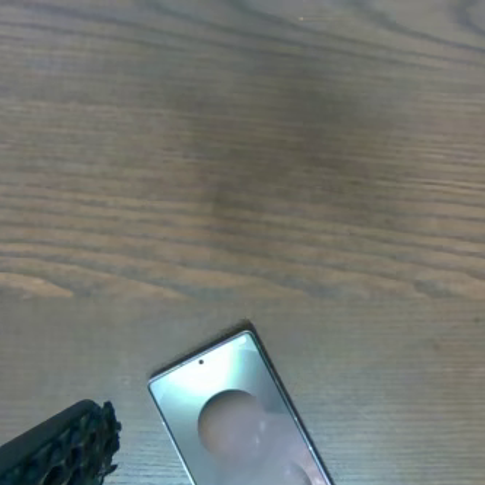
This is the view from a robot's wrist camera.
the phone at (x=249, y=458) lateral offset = 38 millimeters left
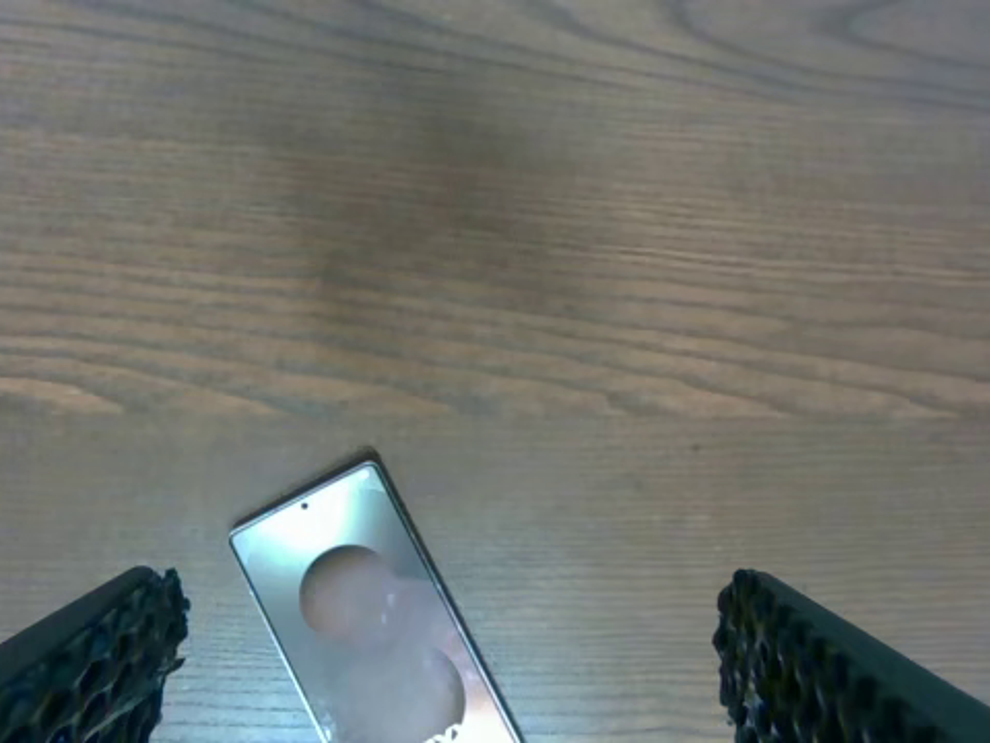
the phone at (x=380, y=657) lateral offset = 34 millimeters left
